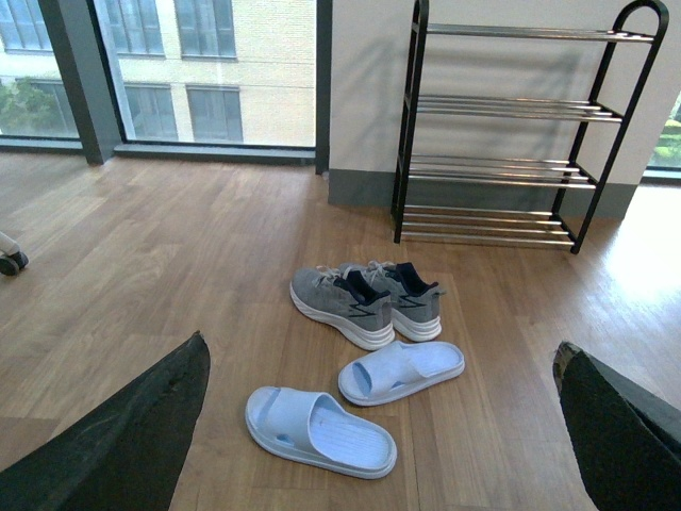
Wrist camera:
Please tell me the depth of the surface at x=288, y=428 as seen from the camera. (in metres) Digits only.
0.607
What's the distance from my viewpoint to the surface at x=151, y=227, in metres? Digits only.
1.233
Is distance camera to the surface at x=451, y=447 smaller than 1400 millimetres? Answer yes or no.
Yes.
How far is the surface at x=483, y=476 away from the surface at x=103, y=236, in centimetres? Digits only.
110.6
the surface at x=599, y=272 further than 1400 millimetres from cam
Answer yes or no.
No.
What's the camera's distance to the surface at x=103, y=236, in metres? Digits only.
1.179
